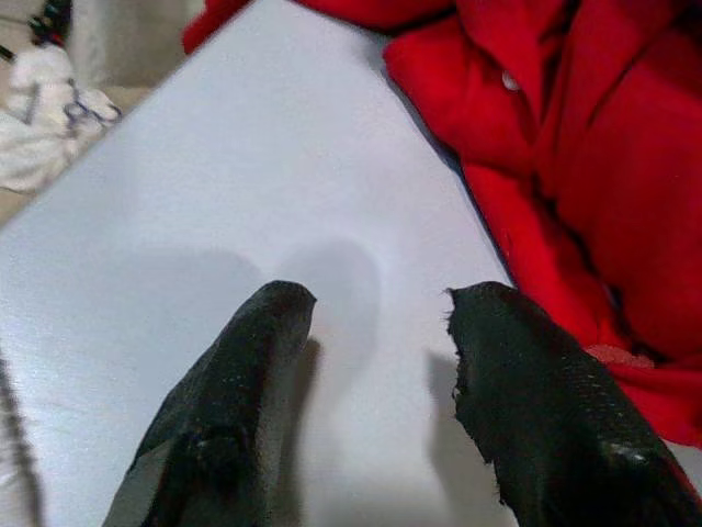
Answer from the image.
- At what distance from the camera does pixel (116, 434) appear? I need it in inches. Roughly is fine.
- approximately 4in
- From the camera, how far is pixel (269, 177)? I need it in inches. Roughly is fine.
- approximately 6in
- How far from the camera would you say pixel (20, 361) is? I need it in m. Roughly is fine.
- approximately 0.09m
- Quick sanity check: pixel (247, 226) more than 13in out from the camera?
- no
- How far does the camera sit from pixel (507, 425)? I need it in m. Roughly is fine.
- approximately 0.07m
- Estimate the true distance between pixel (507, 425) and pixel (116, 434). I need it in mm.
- approximately 79mm
